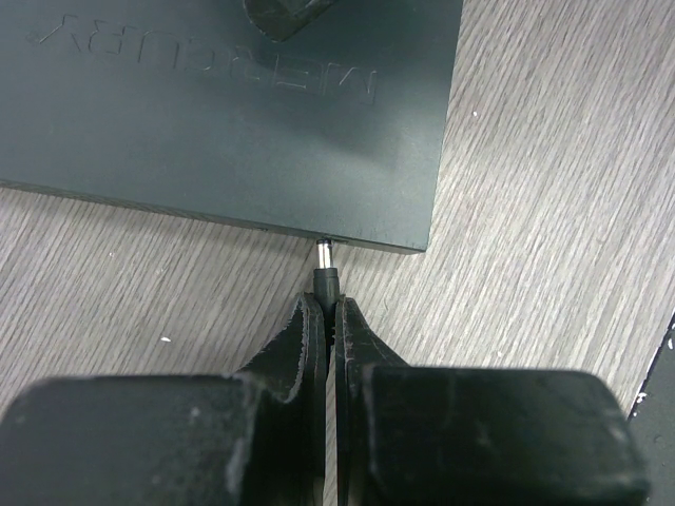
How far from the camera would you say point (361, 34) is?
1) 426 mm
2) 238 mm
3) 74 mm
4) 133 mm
4
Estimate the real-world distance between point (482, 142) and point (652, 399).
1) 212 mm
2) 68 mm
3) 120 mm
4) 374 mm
3
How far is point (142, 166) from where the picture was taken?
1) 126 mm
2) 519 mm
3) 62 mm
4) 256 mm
1
